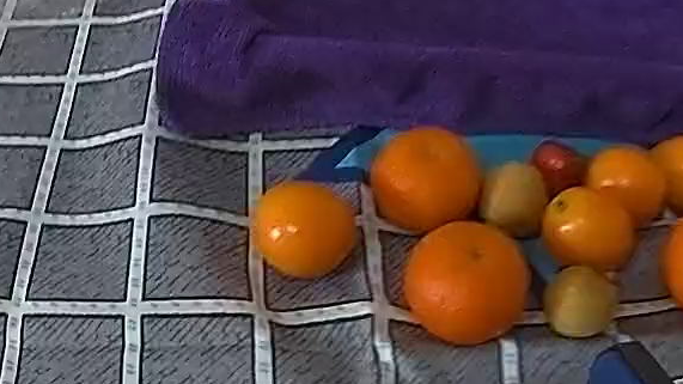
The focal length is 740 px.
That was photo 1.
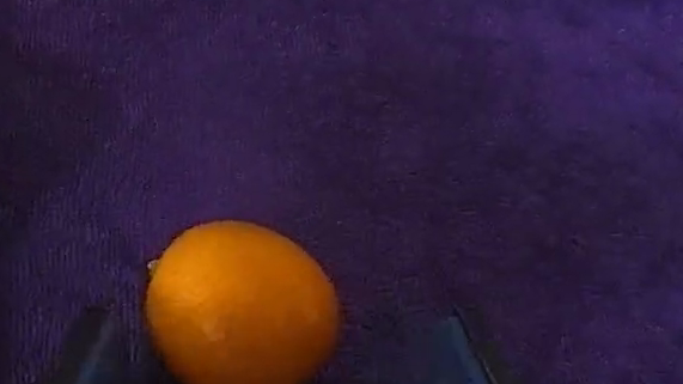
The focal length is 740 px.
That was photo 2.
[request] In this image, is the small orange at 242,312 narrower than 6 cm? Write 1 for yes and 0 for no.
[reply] 1
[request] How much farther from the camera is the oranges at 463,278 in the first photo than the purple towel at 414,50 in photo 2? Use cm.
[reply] 3.2 cm
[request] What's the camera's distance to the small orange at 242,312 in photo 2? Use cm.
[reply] Approximately 11.9 cm
